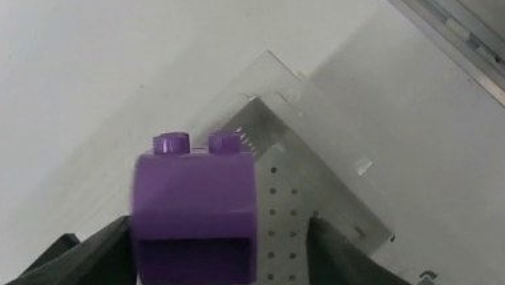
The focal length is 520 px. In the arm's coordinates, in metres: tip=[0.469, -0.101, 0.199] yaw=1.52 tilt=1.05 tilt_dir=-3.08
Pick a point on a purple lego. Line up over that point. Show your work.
Purple lego: at (193, 224)
Spot straight below the gripper: (221, 231)
Gap right in the picture ≈ -0.004 m
Gap up in the picture ≈ 0.001 m
Picture right, in the arm's axes = (cos(yaw), sin(yaw)) = (cos(1.52), sin(1.52)) = (0.051, 0.999)
Picture up, in the arm's axes = (-sin(yaw), cos(yaw)) = (-0.999, 0.051)
Move = gap right × picture right + gap up × picture up = -0.004 × (0.051, 0.999) + 0.001 × (-0.999, 0.051) = (-0.001, -0.004) m
Goal = tip + move = (0.469, -0.101) + (-0.001, -0.004) = (0.468, -0.105) m
Length of the move = √((-0.001)² + (-0.004)²) = 0.004 m
Lined up before the move (within 0.02 m)? 0.004 < 0.02, so yes
